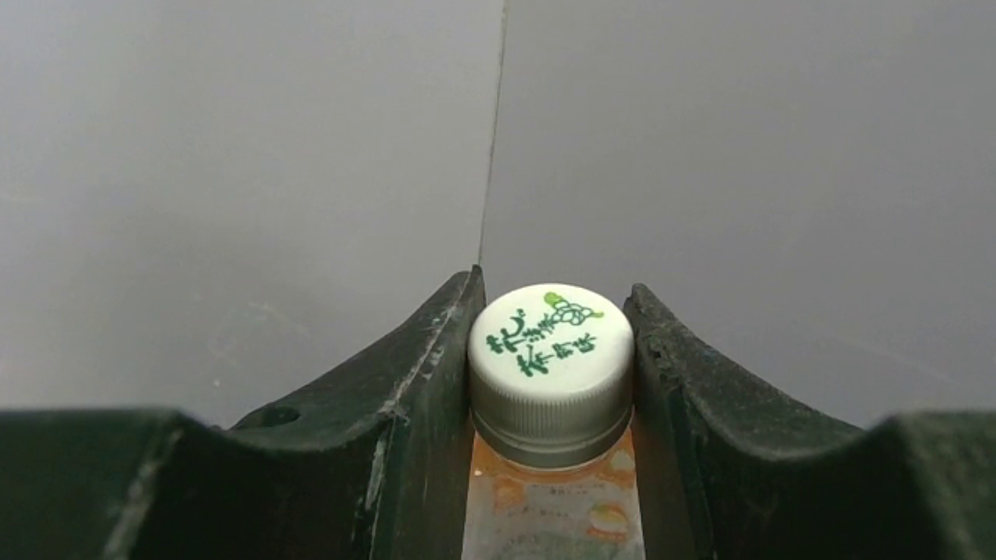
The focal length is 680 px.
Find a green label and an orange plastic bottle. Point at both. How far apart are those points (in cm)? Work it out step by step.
Green label: pixel (530, 341), depth ~ 11.7 cm
Orange plastic bottle: pixel (562, 366), depth ~ 11.3 cm
Offset across the image ~ 0.6 cm
Depth offset = 11.7 - 11.3 = 0.4 cm
Total distance = sqrt(offset across the image**2 + depth offset**2) = sqrt(0.6**2 + 0.4**2) = 0.7 cm
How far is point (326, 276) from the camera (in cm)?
32.7
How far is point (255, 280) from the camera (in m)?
0.277
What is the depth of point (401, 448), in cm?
8.3
